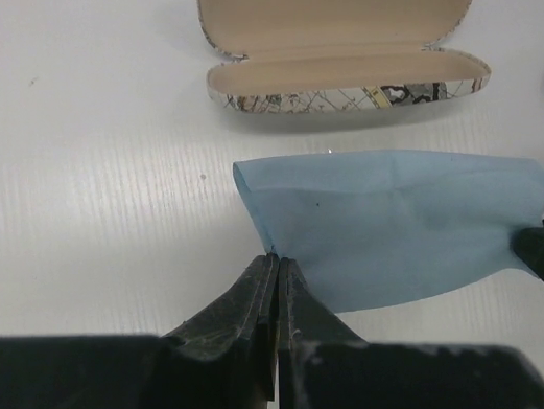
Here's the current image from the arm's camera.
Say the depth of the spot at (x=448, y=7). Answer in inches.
9.6 in

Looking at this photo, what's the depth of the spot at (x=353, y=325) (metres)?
0.256 m

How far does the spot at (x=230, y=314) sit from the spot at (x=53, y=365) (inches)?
2.3 in

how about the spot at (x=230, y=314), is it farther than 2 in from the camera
yes

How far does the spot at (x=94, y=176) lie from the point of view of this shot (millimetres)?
246 mm

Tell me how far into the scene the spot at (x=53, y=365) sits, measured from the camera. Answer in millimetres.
31 mm

